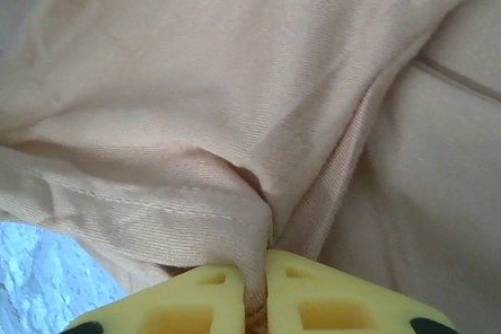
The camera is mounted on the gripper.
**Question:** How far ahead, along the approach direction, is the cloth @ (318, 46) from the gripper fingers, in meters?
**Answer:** 0.023m or so.

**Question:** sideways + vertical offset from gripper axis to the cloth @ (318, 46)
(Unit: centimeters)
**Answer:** It's 1.4cm right and 4.3cm up.

